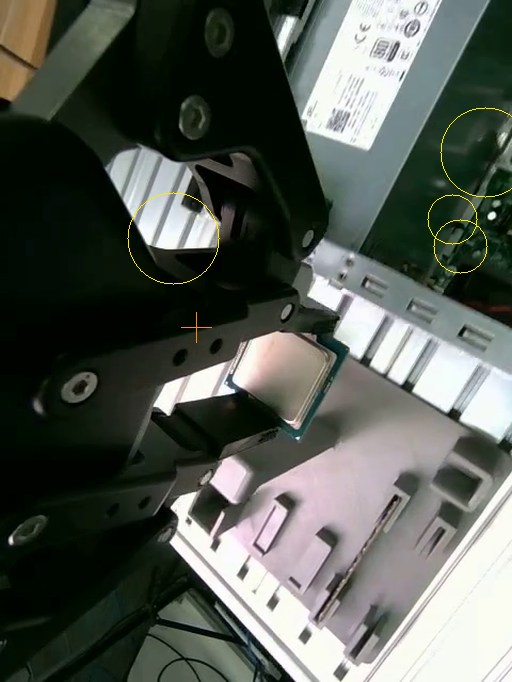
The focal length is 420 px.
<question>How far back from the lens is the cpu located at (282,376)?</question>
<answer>Approx. 0.147 metres.</answer>
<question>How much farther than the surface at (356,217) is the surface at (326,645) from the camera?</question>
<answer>Approx. 0.178 metres.</answer>
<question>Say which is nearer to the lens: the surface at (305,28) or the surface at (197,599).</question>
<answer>The surface at (305,28).</answer>
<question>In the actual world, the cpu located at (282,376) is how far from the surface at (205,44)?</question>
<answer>Approx. 0.104 metres.</answer>
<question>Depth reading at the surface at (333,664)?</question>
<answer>Approx. 0.371 metres.</answer>
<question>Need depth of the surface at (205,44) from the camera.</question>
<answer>Approx. 0.062 metres.</answer>
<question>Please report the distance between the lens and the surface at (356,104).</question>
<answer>Approx. 0.197 metres.</answer>
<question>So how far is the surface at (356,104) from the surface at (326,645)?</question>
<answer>Approx. 0.424 metres.</answer>
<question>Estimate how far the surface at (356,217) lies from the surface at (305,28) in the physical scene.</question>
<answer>Approx. 0.103 metres.</answer>
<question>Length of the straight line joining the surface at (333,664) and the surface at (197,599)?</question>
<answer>Approx. 1.196 metres.</answer>
